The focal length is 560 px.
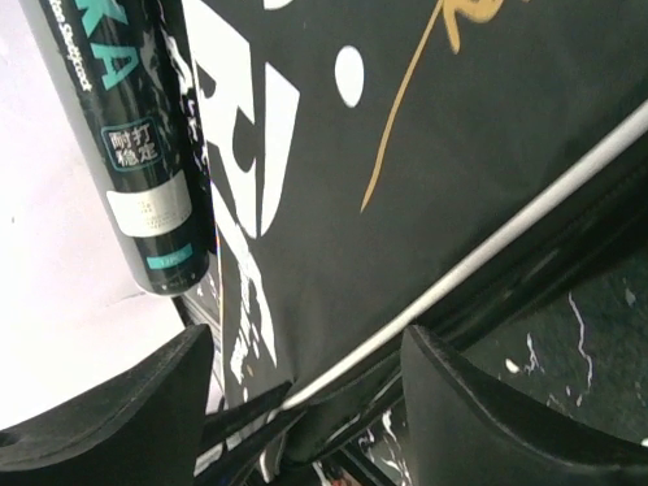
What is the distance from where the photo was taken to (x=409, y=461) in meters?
0.356

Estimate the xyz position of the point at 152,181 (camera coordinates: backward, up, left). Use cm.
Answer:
(-38.2, 4.2, 11.7)

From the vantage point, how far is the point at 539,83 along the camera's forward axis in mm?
126

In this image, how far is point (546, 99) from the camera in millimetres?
126

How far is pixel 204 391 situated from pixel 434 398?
0.185 feet

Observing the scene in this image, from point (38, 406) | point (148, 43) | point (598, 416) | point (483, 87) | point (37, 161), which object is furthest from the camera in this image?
point (38, 406)

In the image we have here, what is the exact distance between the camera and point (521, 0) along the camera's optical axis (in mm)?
124

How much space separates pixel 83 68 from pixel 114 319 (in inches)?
17.82

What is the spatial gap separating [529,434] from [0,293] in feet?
2.151

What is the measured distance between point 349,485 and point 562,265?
394 millimetres

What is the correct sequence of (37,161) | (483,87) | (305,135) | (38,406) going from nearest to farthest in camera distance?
1. (483,87)
2. (305,135)
3. (37,161)
4. (38,406)

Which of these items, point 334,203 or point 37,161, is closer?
point 334,203

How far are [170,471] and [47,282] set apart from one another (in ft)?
1.979

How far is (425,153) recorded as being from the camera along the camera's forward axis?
0.538 feet

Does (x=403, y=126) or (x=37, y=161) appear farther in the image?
(x=37, y=161)

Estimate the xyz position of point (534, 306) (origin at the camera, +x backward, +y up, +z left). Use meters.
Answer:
(-0.189, -0.021, -0.071)

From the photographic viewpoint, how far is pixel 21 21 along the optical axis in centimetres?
53.3

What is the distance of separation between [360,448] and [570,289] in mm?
295

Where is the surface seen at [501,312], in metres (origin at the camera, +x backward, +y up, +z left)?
(-0.198, -0.025, -0.062)

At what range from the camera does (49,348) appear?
2.171ft

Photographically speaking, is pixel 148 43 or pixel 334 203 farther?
pixel 148 43

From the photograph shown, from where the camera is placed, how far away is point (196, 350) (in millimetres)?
125

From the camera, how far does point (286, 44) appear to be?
8.16 inches
